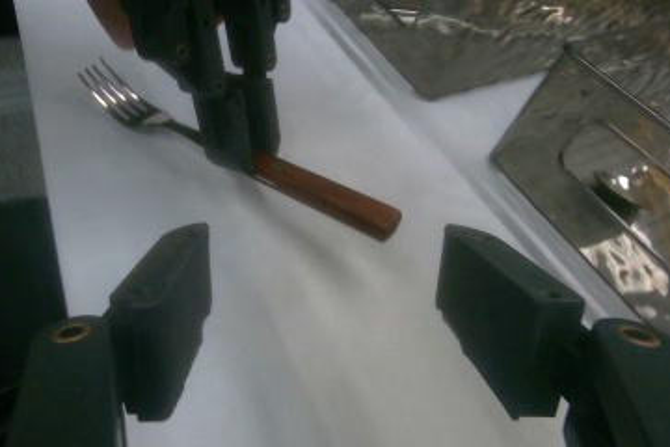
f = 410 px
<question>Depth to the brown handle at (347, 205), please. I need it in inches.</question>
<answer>Around 6.9 inches</answer>
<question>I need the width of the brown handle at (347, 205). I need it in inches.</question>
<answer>Around 0.6 inches</answer>
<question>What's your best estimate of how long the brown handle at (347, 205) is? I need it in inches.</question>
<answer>Around 2.8 inches</answer>
